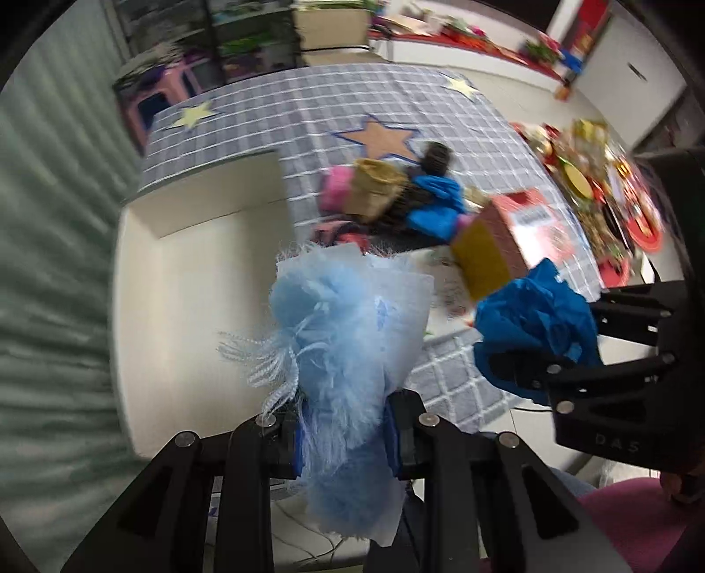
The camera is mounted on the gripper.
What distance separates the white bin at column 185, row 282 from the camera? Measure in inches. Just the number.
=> 11.7
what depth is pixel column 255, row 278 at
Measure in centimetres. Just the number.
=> 30.6
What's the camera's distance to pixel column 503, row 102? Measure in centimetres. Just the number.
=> 136.9
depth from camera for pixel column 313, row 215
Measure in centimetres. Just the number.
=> 33.8
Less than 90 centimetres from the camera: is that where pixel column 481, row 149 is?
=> Yes.
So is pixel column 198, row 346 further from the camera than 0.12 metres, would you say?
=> Yes.
